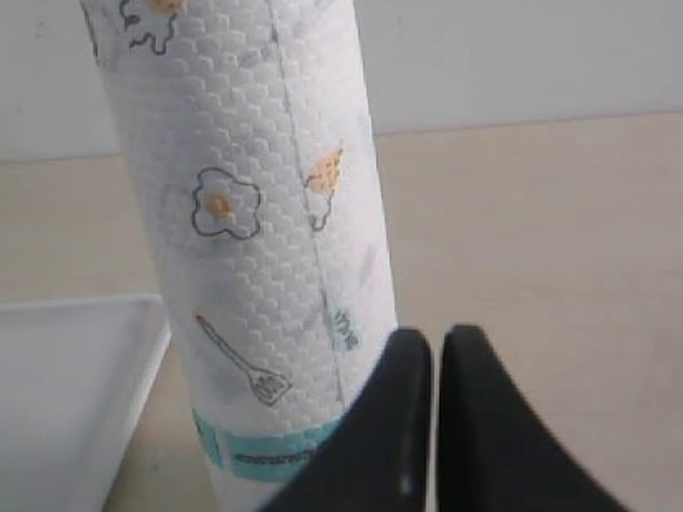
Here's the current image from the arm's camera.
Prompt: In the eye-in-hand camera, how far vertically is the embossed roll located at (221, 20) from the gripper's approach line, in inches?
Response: Up 1.2 in.

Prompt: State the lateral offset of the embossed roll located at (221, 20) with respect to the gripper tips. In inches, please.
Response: Left 2.3 in.

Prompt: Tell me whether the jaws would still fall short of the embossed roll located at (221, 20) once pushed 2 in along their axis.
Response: Yes.

